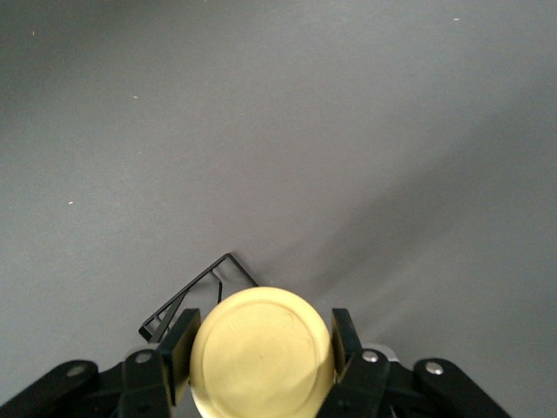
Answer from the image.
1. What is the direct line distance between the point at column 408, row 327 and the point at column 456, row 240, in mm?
116 mm
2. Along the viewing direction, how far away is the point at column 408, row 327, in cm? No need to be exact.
39 cm
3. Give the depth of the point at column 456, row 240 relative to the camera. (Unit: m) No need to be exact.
0.38 m
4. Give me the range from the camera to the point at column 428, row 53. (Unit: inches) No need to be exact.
14 in
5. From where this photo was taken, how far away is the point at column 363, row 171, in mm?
365 mm
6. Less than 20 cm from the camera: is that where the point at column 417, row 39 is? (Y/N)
N
